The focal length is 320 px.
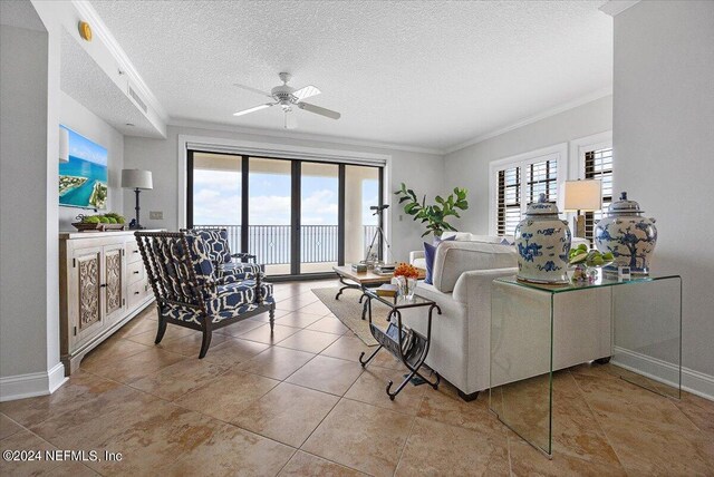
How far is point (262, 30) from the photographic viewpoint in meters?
2.58

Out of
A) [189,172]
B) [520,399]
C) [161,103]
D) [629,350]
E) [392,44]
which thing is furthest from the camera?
[189,172]

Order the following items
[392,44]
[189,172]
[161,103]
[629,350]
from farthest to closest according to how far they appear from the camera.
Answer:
[189,172], [161,103], [392,44], [629,350]

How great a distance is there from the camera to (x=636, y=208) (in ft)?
6.12

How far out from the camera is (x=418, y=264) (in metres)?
4.52

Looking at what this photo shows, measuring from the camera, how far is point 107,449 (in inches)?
56.2

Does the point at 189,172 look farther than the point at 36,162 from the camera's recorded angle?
Yes

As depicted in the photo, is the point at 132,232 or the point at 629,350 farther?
the point at 132,232

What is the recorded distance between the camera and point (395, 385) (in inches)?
78.7

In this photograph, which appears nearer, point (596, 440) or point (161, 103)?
point (596, 440)

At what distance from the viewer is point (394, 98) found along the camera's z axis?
13.0 ft

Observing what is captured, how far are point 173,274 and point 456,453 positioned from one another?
2.27m

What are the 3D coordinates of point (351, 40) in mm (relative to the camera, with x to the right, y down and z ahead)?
(-43, -1711, 2729)

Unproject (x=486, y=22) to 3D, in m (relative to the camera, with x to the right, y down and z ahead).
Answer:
(1.02, -1.70, 2.49)

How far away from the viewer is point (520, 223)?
65.7 inches

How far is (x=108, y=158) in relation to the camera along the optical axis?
13.2ft

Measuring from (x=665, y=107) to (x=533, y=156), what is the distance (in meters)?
2.64

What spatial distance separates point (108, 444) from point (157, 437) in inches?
8.0

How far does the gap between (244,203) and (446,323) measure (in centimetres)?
441

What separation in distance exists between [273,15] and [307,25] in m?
0.26

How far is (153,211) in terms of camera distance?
4.67 m

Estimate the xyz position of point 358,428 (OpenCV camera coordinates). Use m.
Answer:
(0.01, 0.95, 1.57)

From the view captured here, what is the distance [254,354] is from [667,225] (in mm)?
3022
